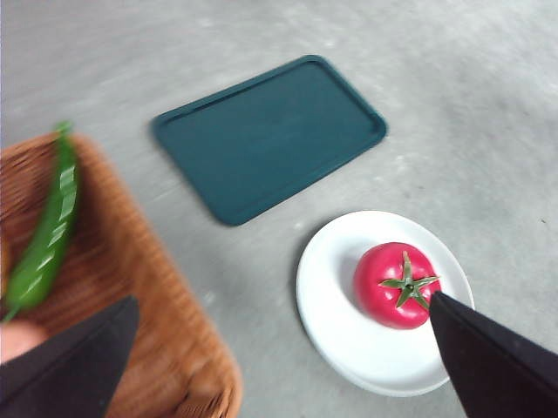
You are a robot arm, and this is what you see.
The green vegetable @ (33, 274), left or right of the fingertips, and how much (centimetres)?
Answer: Left: 20.6 cm.
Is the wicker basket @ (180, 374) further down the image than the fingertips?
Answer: Yes.
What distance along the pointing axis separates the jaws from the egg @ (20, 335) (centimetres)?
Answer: 13.8 cm.
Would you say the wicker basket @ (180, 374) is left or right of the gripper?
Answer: Left.
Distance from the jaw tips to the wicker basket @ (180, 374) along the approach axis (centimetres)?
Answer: 16.3 cm.
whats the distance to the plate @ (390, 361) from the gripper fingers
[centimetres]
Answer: 30.5 cm.
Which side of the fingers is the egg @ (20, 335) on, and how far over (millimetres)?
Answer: Left: 198 mm.
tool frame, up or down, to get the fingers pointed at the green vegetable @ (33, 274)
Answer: Down.
